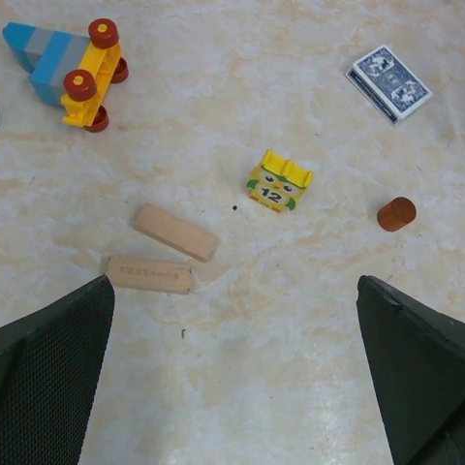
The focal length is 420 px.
right or left: where does the owl toy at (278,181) have to go to get to the blue card deck? Answer in JSON.
Answer:
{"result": "right"}
Which way across the photo must the brown cylinder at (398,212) be dragged so that it reaches the owl toy? Answer right or left. Answer in JSON.
Answer:
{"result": "left"}
I'm curious, is the owl toy narrower than 0.02 meters? Answer in JSON.
Answer:
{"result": false}
Image-space vertical direction of the owl toy relative to the blue card deck: up or down? Answer in JSON.
Answer:
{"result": "down"}
Down or up: in the picture, where is the brown cylinder compared with the blue card deck? Answer in JSON.
Answer:
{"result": "down"}
At a 0.05 meters opening, is the blue card deck narrow enough for the gripper fingers? Answer in JSON.
Answer:
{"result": false}
